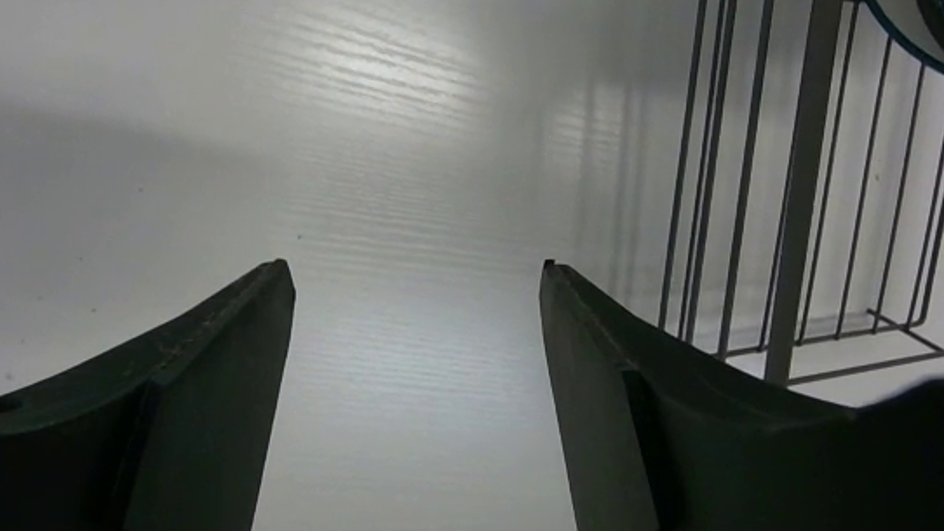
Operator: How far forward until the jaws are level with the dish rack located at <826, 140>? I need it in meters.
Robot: Along where the gripper points, the separation between its tips and the dish rack located at <826, 140> is 0.189 m.
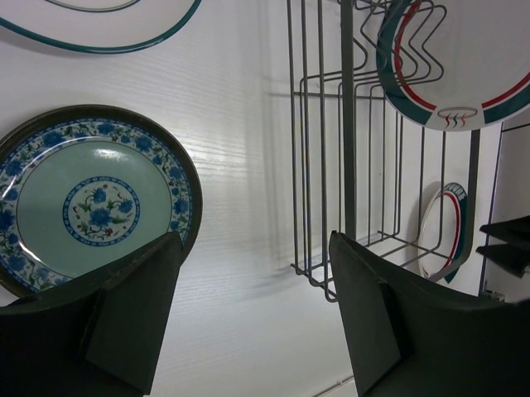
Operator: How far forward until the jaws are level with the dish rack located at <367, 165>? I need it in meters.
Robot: Along where the gripper points, the separation between its tips and the dish rack located at <367, 165> is 0.236 m.
